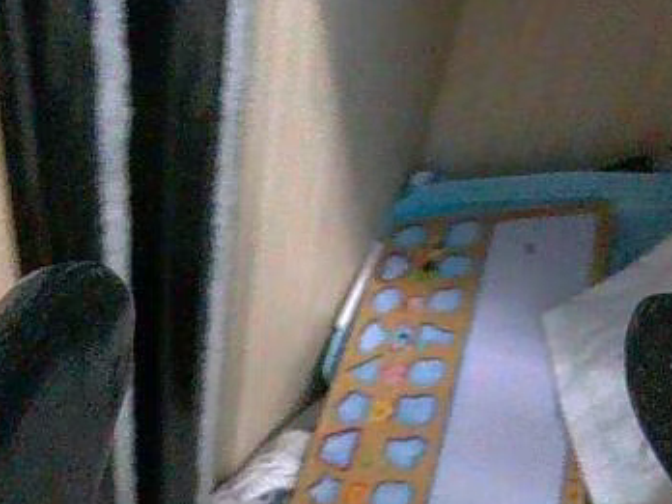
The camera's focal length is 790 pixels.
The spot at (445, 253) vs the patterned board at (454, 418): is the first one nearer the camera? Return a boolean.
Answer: false
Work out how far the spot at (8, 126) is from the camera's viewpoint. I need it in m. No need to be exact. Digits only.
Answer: 0.25
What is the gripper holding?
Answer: Nothing, as far as can be seen
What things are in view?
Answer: An orange-bordered board with pale blue shapes, a blue item behind it, whitish paper-like or cloth-like material, a beige panel, dark vertical strips with light edges, and two black gripper fingers.
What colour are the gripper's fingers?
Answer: Black
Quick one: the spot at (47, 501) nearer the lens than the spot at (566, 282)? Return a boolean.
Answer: true
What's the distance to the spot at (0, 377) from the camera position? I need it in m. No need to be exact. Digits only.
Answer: 0.07
